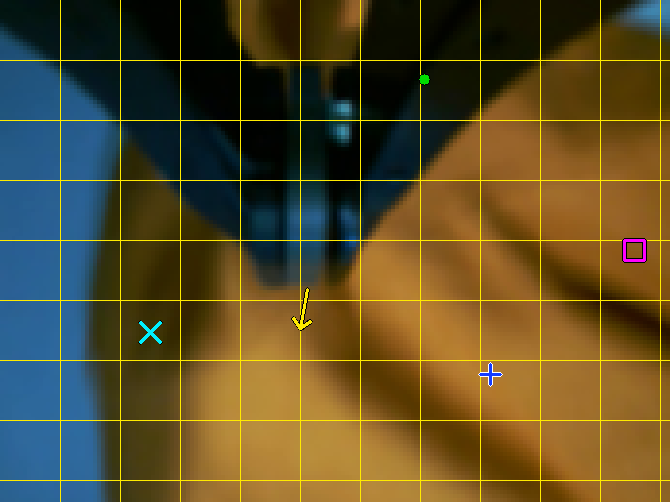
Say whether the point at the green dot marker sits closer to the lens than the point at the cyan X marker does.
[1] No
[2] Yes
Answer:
[2]
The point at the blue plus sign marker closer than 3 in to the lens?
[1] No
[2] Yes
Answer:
[1]
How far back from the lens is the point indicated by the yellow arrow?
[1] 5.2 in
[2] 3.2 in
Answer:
[1]
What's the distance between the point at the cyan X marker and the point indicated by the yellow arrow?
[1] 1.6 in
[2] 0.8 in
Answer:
[1]
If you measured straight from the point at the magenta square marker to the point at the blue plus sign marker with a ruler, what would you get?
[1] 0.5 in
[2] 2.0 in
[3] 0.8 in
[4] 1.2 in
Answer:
[2]
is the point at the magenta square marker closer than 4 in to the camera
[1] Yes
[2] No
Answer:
[2]
